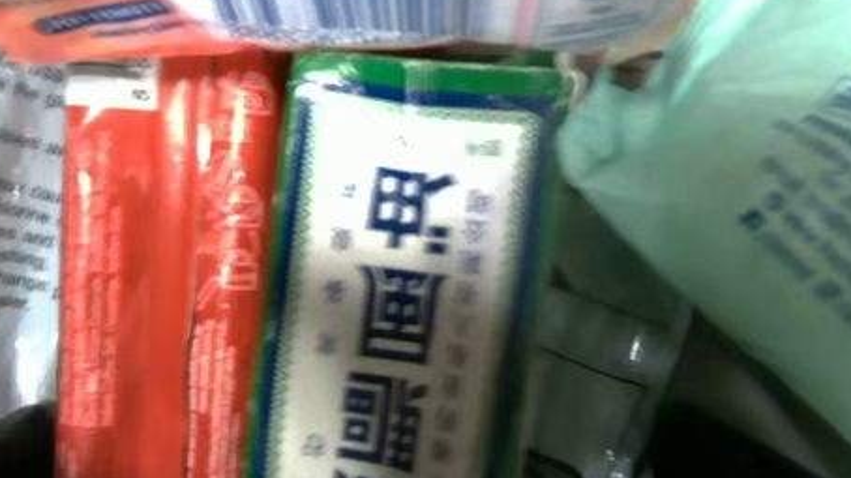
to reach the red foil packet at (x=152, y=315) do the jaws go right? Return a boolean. false
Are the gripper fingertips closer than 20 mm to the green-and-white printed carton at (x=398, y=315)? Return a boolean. false
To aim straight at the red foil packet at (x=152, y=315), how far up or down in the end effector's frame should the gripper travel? 29 mm up
